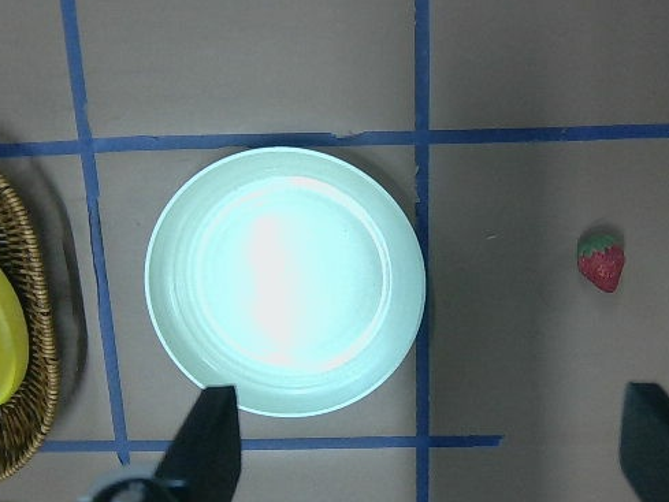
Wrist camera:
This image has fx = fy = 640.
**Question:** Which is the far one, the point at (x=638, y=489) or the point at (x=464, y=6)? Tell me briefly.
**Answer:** Probably the point at (x=464, y=6).

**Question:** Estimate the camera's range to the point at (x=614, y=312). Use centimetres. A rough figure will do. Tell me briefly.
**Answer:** Close to 47 cm.

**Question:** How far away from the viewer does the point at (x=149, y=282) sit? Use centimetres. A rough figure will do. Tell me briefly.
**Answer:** 47 cm or so.

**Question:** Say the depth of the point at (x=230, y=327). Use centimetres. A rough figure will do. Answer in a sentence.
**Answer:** That's 49 cm.

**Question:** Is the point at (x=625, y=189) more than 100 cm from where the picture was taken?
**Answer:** no

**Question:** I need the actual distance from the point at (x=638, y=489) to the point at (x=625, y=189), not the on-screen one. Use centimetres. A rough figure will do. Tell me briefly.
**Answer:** Approximately 36 cm.

